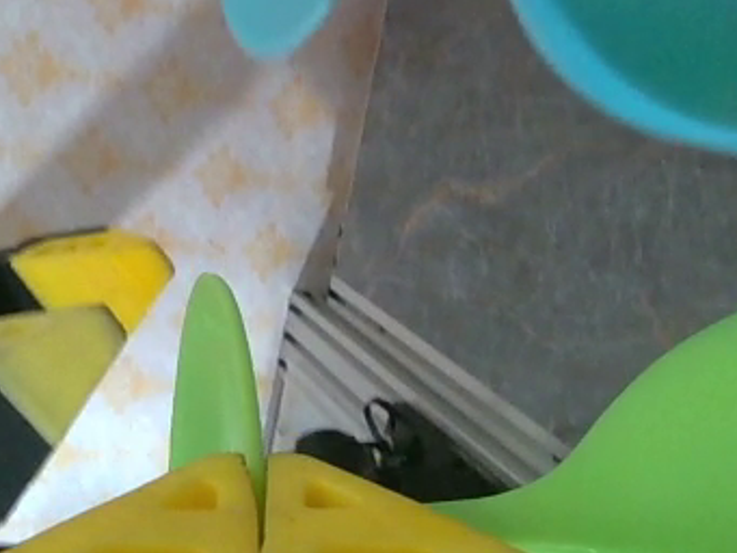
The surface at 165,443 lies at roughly 852 millimetres from the camera.
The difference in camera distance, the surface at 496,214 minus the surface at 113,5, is -93 millimetres.
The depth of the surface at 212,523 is 75 millimetres.
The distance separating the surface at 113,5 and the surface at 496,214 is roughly 367 millimetres.
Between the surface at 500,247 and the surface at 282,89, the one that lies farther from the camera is the surface at 282,89.
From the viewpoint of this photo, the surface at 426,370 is 656 millimetres away.
